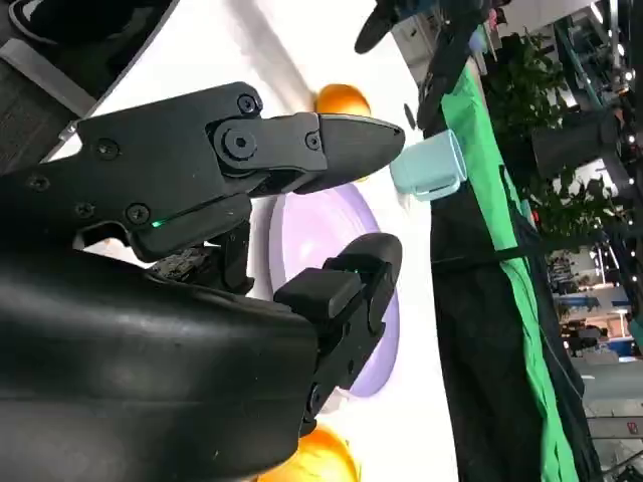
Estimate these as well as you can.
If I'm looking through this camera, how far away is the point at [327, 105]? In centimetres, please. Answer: 38.0 centimetres
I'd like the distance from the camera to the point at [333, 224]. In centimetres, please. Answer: 35.9 centimetres
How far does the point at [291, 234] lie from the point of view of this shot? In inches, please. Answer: 11.9 inches
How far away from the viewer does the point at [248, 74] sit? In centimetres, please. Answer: 30.7 centimetres
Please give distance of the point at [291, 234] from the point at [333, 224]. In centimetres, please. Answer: 6.6 centimetres
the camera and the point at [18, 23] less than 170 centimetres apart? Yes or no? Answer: yes
